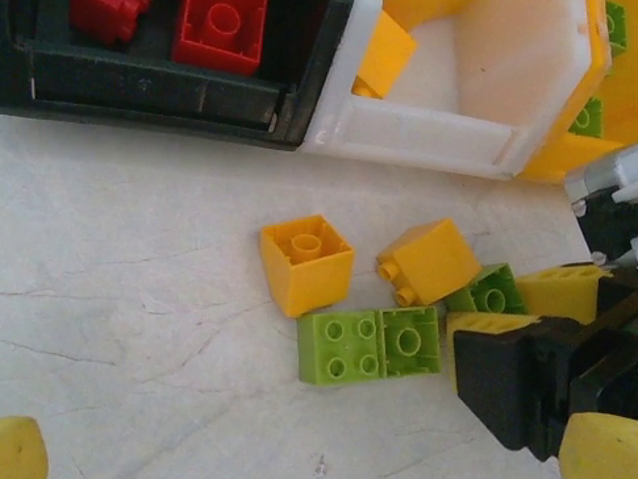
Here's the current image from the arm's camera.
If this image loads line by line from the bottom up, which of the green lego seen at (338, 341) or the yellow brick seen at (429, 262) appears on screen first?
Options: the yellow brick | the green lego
the green lego
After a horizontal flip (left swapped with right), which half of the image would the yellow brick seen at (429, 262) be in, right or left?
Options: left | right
left
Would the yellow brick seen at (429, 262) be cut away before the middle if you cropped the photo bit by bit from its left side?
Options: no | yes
no
